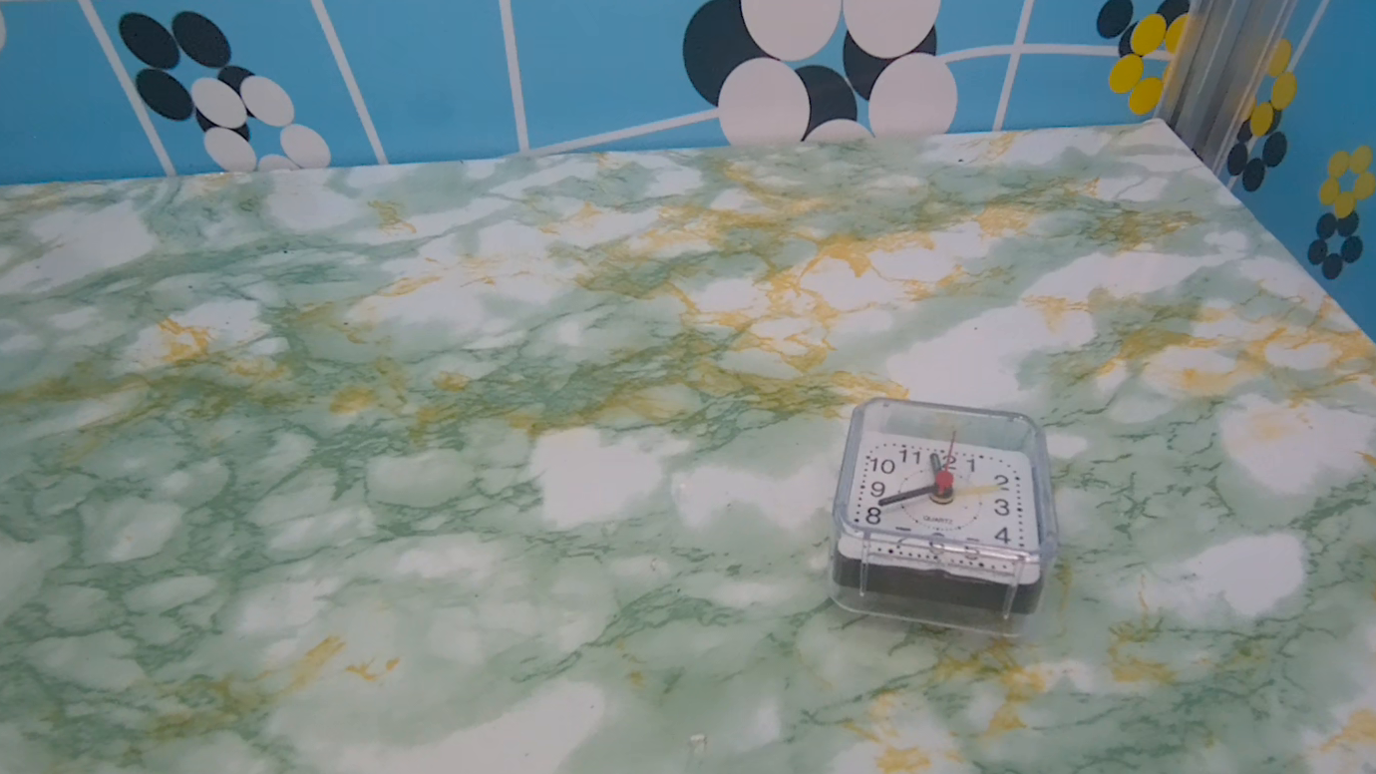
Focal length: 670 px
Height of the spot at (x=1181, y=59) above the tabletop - 2.0 centimetres.
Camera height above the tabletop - 17.5 centimetres.
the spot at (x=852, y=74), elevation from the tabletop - 1.7 centimetres.
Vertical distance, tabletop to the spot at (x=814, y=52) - 2.9 centimetres.
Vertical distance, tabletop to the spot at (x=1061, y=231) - 0.0 centimetres.
